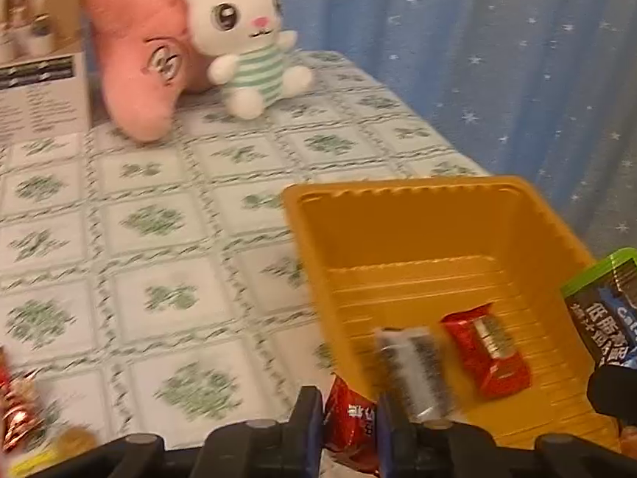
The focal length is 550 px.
Going from the red snack packet at pixel (495,364) to the box at pixel (20,10) in camera left/right, up/down and forward/back terms: 16.8 inches left, 12.6 inches up and 3.6 inches forward.
From the box at pixel (20,10), the spot where the tray at pixel (401,254) is lies, in the camera's frame, 14.7 inches right, 9.7 inches down and 0.5 inches forward.
